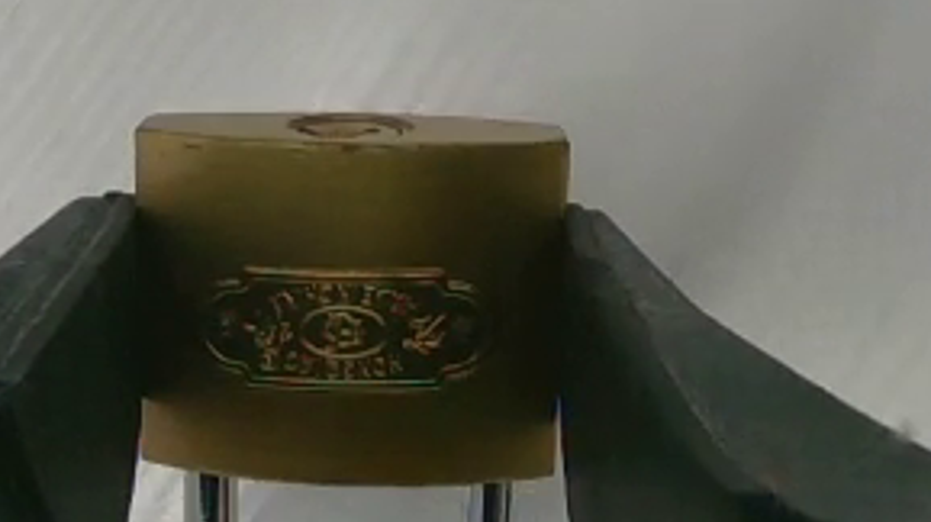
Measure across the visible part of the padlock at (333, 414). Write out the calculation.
Actual size ~ 4.7 cm
Opposite edges: (146, 414), (555, 414)
Size in the image = 555 - 146 = 409 px
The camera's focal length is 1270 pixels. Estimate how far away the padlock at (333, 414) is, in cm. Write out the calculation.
Depth = focal length * actual size / size in the image = 1270 * 4.7 / 409 = 14.6 cm
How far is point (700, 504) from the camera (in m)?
0.08
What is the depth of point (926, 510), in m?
0.07
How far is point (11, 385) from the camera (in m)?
0.10
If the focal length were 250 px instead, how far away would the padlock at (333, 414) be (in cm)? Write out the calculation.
Depth = focal length * actual size / size in the image = 250 * 4.7 / 409 = 2.9 cm
